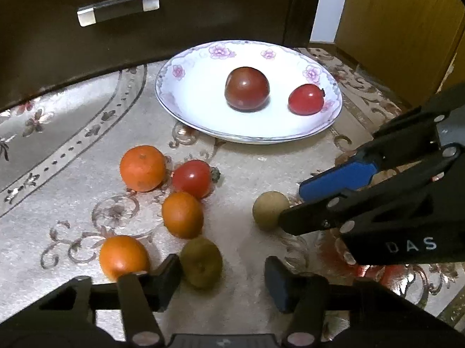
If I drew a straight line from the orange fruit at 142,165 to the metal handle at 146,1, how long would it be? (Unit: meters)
0.193
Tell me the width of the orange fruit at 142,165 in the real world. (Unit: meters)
0.034
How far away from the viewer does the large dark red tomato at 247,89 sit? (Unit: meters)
0.219
